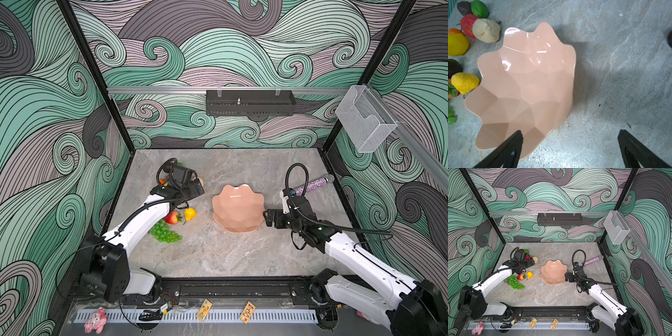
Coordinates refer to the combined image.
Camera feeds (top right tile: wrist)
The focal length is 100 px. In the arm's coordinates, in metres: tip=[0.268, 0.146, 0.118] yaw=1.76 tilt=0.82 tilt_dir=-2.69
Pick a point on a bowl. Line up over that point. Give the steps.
Bowl: pixel (525, 69)
Where the gripper would land: (584, 124)
Offset right in the image ~ -0.149 m
Offset up in the image ~ 0.124 m
Image right, in the arm's axes = (cos(yaw), sin(yaw)) = (cos(1.76), sin(1.76)) = (-0.188, 0.982)
Image up, in the arm's axes = (-sin(yaw), cos(yaw)) = (-0.982, -0.188)
Move = offset right * image right + offset up * image up = -0.149 * (-0.188, 0.982) + 0.124 * (-0.982, -0.188) = (-0.094, -0.170) m
New position = tip + move = (0.268, 0.146) + (-0.094, -0.170) = (0.174, -0.024) m
Distance to move = sqrt((-0.094)**2 + (-0.170)**2) = 0.194 m
Lined up before moving (within 0.02 m)? 0.194 >= 0.02, so no
